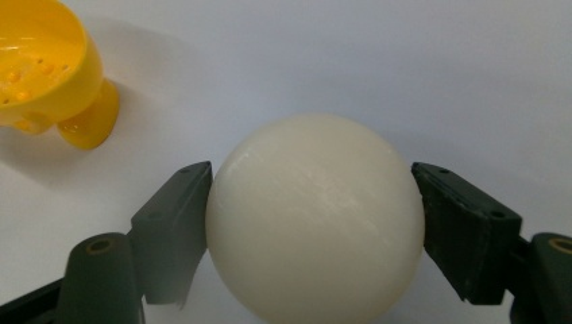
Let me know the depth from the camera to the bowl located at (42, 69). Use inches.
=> About 7.3 inches from the camera.
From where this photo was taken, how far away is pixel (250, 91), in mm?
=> 186 millimetres or so.
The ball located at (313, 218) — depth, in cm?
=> Roughly 7.4 centimetres from the viewpoint.
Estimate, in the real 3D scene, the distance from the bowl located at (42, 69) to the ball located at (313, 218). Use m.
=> Estimated: 0.209 metres.
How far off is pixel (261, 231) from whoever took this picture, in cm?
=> 7.6 centimetres.
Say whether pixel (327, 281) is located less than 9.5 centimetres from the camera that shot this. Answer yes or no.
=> yes
